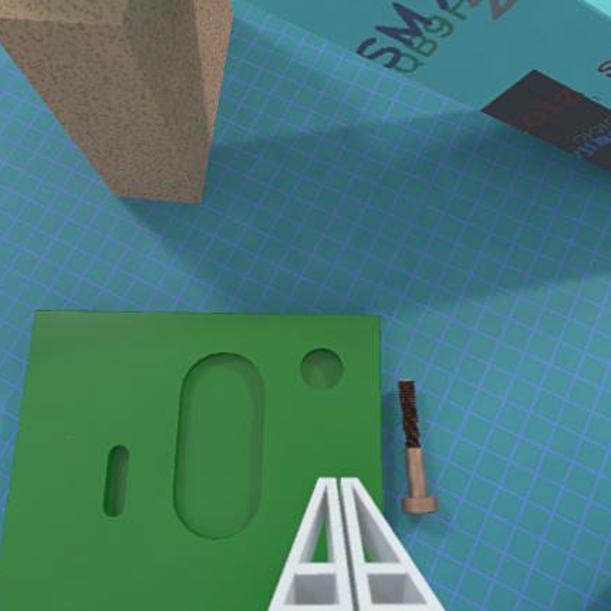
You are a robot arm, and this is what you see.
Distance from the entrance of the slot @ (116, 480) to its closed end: 0.5 centimetres
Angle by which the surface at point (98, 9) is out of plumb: 90 deg
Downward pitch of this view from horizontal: 73 deg
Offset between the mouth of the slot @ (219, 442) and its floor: 0.4 centimetres
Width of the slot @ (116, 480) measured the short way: 0.7 centimetres
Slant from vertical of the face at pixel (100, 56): 0 deg
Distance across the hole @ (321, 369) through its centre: 1.4 centimetres
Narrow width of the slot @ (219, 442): 2.8 centimetres
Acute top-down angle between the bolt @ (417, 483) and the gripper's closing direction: 87 deg
